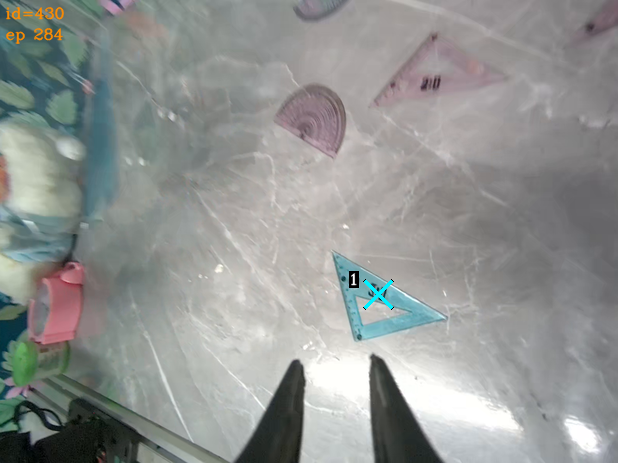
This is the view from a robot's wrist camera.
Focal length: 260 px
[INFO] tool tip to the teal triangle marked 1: 0.14 m
